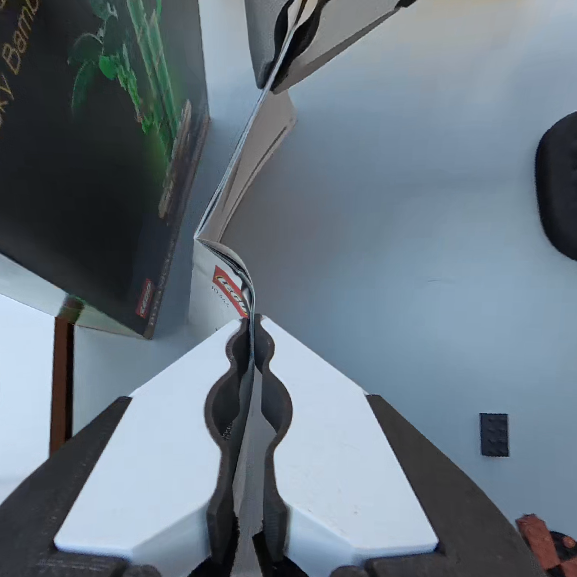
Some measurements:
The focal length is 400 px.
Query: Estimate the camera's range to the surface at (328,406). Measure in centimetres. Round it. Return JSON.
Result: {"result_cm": 9}
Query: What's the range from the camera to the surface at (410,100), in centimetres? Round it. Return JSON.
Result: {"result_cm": 38}
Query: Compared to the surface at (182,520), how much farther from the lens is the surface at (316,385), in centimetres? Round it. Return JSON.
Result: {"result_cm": 4}
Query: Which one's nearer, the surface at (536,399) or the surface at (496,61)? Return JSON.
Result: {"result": "surface at (536,399)"}
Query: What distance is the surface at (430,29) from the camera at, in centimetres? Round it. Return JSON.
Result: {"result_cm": 39}
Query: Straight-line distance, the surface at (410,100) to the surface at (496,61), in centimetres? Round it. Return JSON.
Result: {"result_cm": 8}
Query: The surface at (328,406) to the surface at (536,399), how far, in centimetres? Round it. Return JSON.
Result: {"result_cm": 30}
